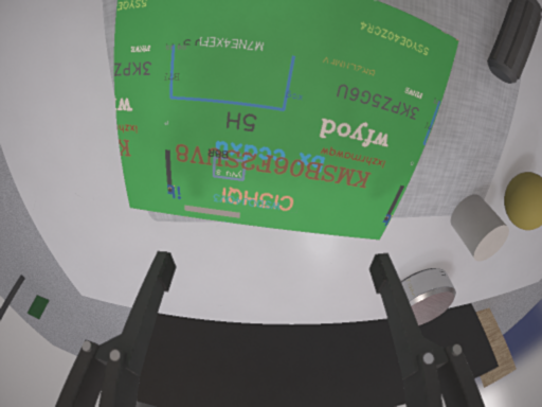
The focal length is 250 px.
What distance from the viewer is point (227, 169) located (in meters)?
0.140

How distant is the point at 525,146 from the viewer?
143 millimetres

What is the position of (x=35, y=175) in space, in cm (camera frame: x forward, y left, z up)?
(16.7, 23.7, 2.8)

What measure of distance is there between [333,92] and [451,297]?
10.30 inches

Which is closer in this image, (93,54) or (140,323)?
(140,323)

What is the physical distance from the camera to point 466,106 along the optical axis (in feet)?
0.430

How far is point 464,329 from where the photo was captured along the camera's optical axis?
0.484 metres

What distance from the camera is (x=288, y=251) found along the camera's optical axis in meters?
0.215

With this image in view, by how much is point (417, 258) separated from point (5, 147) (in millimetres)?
455

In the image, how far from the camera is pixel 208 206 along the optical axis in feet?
0.509

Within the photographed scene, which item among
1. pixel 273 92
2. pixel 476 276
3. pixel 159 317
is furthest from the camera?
pixel 159 317

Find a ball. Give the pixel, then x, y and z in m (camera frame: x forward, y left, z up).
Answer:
(524, 200), at (0.135, -0.223, 0.002)

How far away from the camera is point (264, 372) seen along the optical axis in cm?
43.8

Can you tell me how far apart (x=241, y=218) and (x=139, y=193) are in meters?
0.072

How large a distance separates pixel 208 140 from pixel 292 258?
0.444ft

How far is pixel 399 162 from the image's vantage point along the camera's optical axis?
0.443 feet

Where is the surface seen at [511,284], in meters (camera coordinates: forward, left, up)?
(0.290, -0.456, -0.153)

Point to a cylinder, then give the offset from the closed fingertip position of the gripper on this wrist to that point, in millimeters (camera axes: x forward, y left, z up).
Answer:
(479, 227), offset (34, -171, 10)

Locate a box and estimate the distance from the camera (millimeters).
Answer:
(275, 109), 119 millimeters

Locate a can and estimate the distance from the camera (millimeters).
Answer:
(429, 293), 211 millimeters

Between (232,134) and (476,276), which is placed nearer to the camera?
(232,134)
